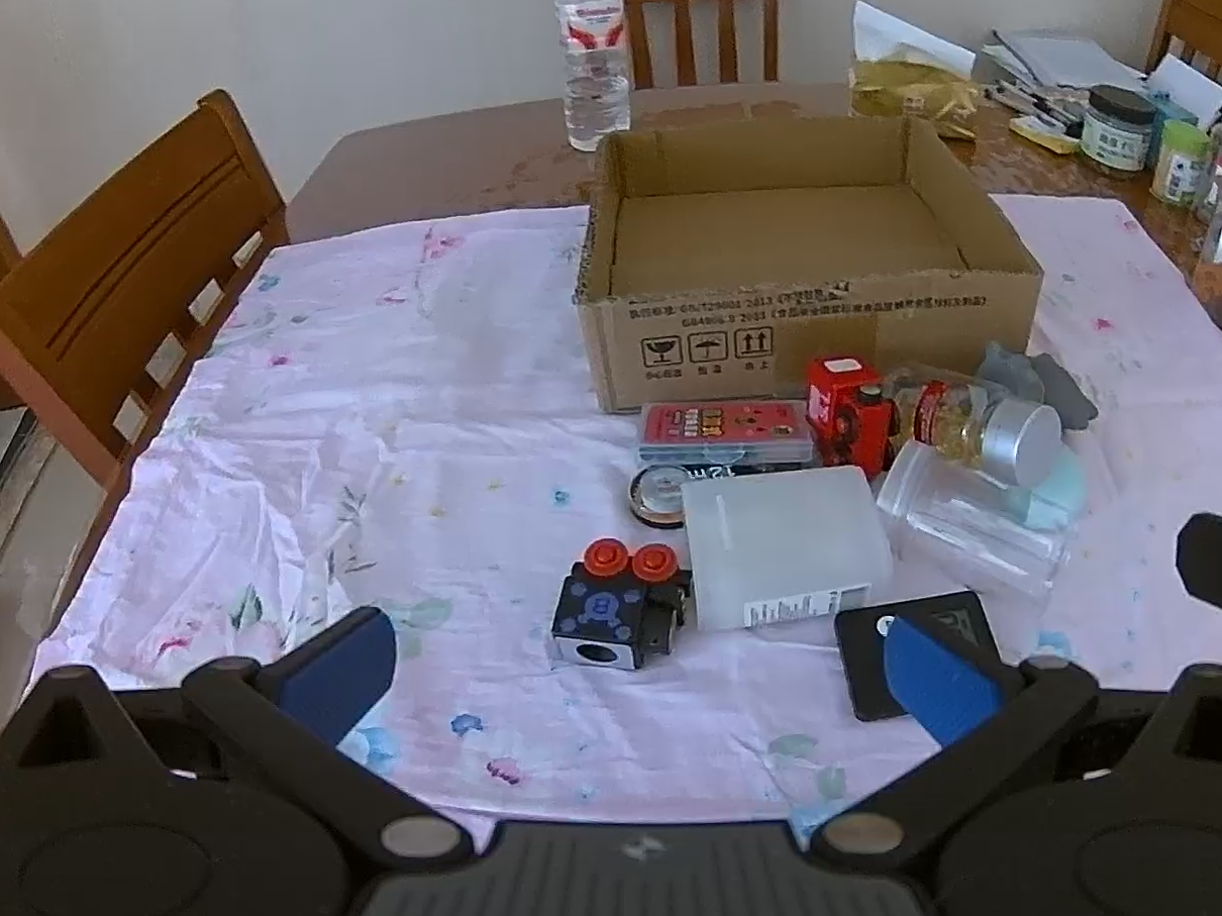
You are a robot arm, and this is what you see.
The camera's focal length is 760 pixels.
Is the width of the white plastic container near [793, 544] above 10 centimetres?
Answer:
nope
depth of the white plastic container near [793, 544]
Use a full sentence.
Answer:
The distance from the camera to the white plastic container near [793, 544] is 30.3 centimetres.
